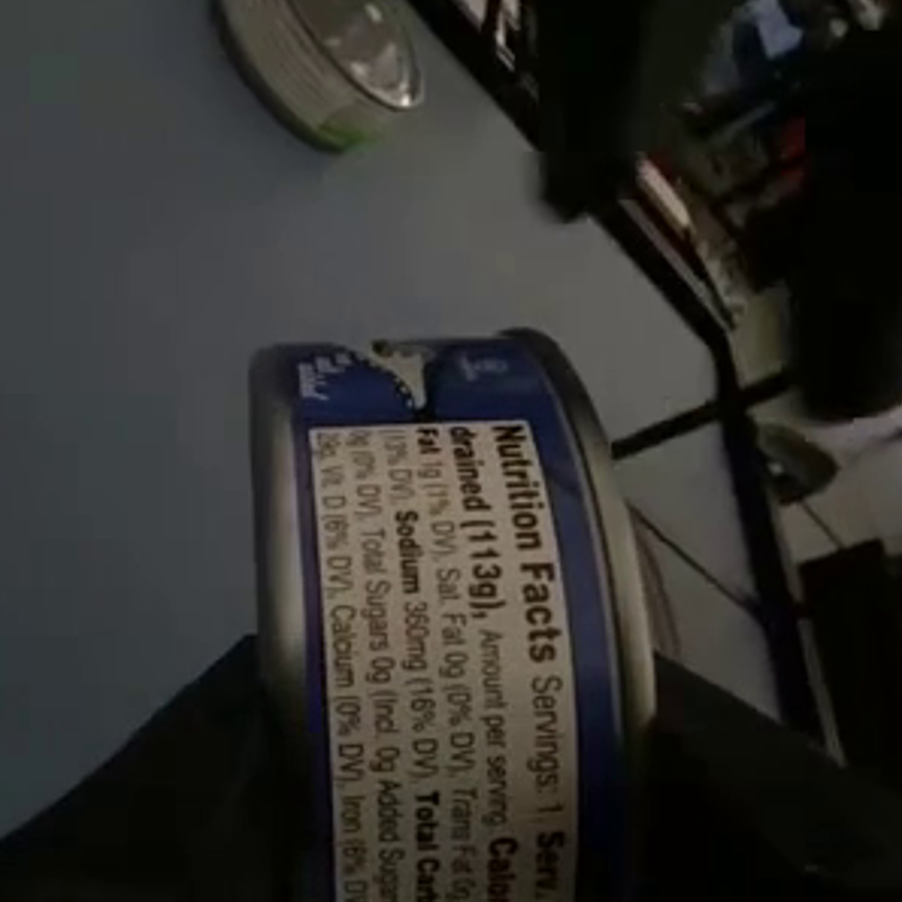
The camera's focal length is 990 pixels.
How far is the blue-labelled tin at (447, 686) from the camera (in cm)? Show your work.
True size ≈ 3.0 cm
Opposite edges: (274, 698), (622, 675)
Size in the image = √((622 − 274)² + (698 − 675)²) = 349 px
Depth = focal length × true size / size in the image = 990 × 3.0 / 349 = 8.5 cm
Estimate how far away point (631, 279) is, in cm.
61.9
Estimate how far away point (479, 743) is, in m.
0.084
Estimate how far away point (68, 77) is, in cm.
28.4
